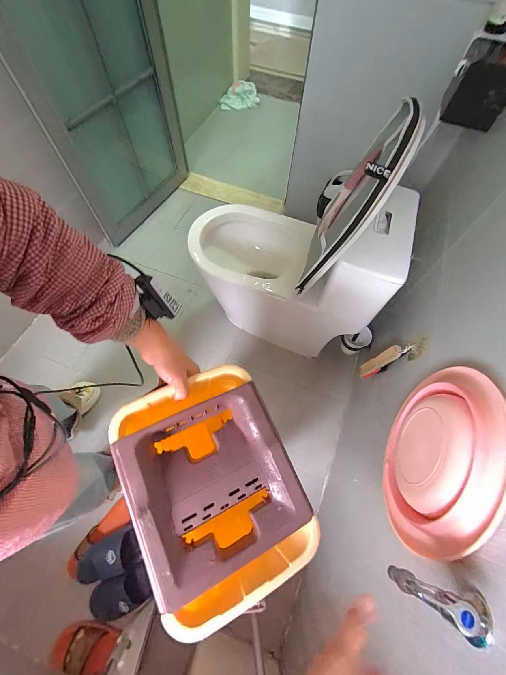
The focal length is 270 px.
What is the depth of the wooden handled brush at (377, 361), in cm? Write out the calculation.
Edges: (359, 375), (401, 348)
True span parallel to the image plane ≈ 15.5 cm
Apparent span = sqrt((401 - 359)^2 + (375 - 348)^2) = 50 px
Depth = focal length * true span / apparent span = 270 * 15.5 / 50 = 83.7 cm
